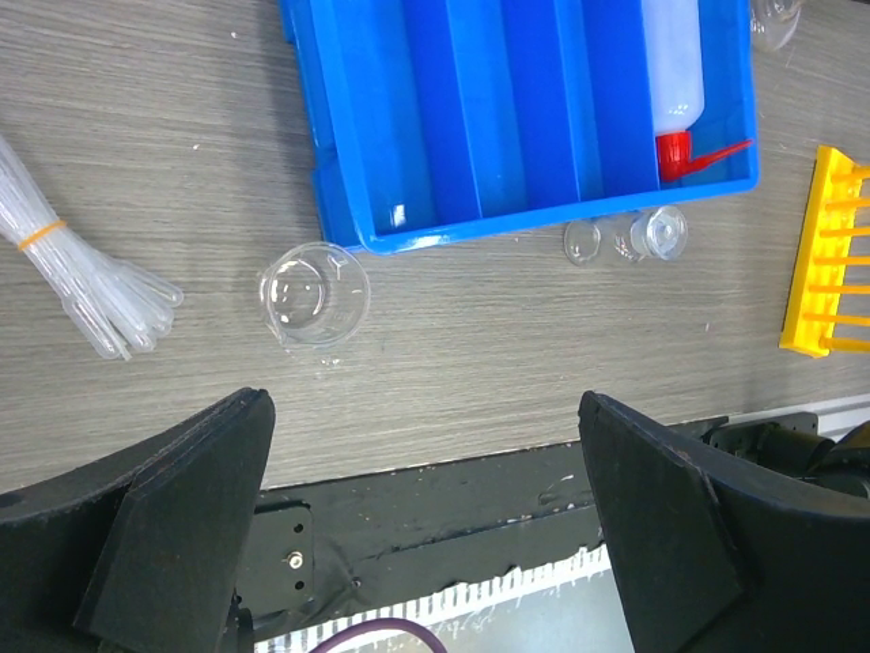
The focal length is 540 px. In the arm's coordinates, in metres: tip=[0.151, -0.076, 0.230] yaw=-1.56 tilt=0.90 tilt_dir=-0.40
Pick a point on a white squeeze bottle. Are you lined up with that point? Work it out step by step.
White squeeze bottle: pixel (672, 23)
Going straight down, the gripper lands at: (274, 334)
Gap right in the image ≈ 0.294 m
Gap up in the image ≈ 0.235 m
Image right, in the arm's axes = (cos(yaw), sin(yaw)) = (cos(-1.56), sin(-1.56)) = (0.011, -1.000)
Image up, in the arm's axes = (-sin(yaw), cos(yaw)) = (1.000, 0.011)
Move = gap right × image right + gap up × image up = 0.294 × (0.011, -1.000) + 0.235 × (1.000, 0.011) = (0.238, -0.291) m
Goal = tip + move = (0.151, -0.076) + (0.238, -0.291) = (0.389, -0.367) m
Distance to move = √(0.238² + (-0.291)²) = 0.376 m
Lined up (within 0.02 m)? 0.376 ≥ 0.02, so no
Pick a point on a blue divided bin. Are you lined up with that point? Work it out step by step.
Blue divided bin: pixel (418, 89)
Going straight down, the gripper lands at: (274, 334)
Gap right in the image ≈ 0.099 m
Gap up in the image ≈ 0.168 m
Image right, in the arm's axes = (cos(yaw), sin(yaw)) = (cos(-1.56), sin(-1.56)) = (0.011, -1.000)
Image up, in the arm's axes = (-sin(yaw), cos(yaw)) = (1.000, 0.011)
Move = gap right × image right + gap up × image up = 0.099 × (0.011, -1.000) + 0.168 × (1.000, 0.011) = (0.169, -0.097) m
Goal = tip + move = (0.151, -0.076) + (0.169, -0.097) = (0.320, -0.173) m
Distance to move = √(0.169² + (-0.097)²) = 0.195 m
Lined up (within 0.02 m)? 0.195 ≥ 0.02, so no
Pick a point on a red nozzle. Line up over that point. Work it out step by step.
Red nozzle: pixel (677, 163)
Going straight down, the gripper lands at: (274, 334)
Gap right in the image ≈ 0.318 m
Gap up in the image ≈ 0.133 m
Image right, in the arm's axes = (cos(yaw), sin(yaw)) = (cos(-1.56), sin(-1.56)) = (0.011, -1.000)
Image up, in the arm's axes = (-sin(yaw), cos(yaw)) = (1.000, 0.011)
Move = gap right × image right + gap up × image up = 0.318 × (0.011, -1.000) + 0.133 × (1.000, 0.011) = (0.136, -0.317) m
Goal = tip + move = (0.151, -0.076) + (0.136, -0.317) = (0.287, -0.393) m
Distance to move = √(0.136² + (-0.317)²) = 0.345 m
Lined up before the move (within 0.02 m)? 0.345 ≥ 0.02, so no
